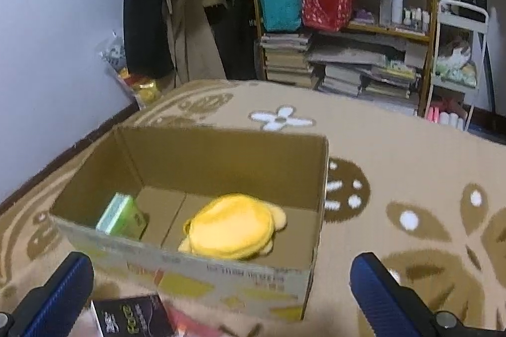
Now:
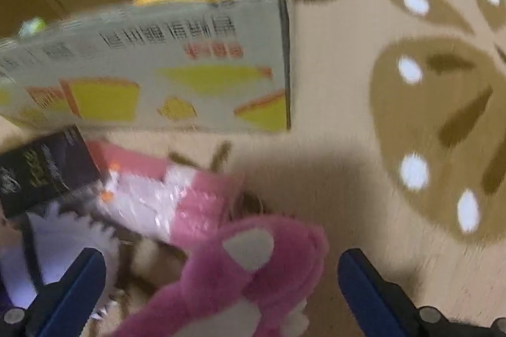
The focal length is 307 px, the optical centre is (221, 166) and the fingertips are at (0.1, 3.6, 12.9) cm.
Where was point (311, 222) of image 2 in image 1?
out of view
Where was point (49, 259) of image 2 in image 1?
out of view
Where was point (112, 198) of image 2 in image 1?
out of view
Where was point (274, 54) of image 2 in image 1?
[302, 291]
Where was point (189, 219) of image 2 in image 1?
out of view
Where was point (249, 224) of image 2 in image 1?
out of view
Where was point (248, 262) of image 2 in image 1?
out of view
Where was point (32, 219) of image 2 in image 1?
out of view
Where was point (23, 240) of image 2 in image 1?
out of view
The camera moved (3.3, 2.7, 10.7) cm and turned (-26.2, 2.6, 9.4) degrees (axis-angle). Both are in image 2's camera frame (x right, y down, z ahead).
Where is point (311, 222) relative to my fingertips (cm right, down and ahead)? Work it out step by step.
In image 1: out of view, so can't triangulate
Depth by eye ~ 16.5 cm
Right of the camera ~ 5.0 cm
Down from the camera ~ 3.1 cm
Offset = (right, down, depth) - fingertips = (5.0, 3.1, 16.5) - (0.1, 3.6, 12.9) = (4.9, -0.5, 3.6) cm
If I closed now, would that point be between the fingertips? no
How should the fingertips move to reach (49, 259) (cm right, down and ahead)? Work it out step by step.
In image 1: out of view, so can't triangulate
Depth by eye ~ 12.7 cm
Right of the camera ~ -8.4 cm
Down from the camera ~ 4.5 cm
Offset = (right, down, depth) - fingertips = (-8.4, 4.5, 12.7) - (0.1, 3.6, 12.9) = (-8.5, 0.9, -0.2) cm
If I closed now, would that point be between the fingertips? no
